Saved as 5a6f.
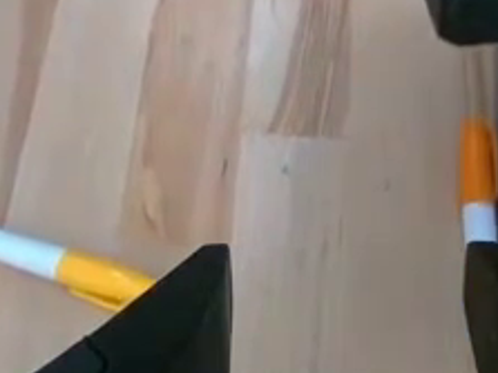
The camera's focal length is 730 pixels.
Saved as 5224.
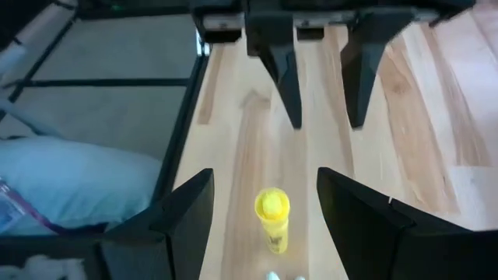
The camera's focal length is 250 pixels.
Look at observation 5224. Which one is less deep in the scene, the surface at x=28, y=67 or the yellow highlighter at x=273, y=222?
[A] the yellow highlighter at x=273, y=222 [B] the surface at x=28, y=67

[A]

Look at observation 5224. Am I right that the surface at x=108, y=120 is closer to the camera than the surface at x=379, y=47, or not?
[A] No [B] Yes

[A]

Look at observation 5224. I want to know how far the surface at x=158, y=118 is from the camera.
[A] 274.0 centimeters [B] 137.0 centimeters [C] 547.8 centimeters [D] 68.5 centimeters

[B]

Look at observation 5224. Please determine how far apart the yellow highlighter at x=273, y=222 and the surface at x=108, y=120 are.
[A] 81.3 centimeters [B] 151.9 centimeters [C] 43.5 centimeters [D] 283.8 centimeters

[B]

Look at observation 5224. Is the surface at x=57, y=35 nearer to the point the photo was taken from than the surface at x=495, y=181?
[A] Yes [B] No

[B]

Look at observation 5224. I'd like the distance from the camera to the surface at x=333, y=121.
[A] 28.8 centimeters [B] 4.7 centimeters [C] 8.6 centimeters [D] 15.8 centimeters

[A]

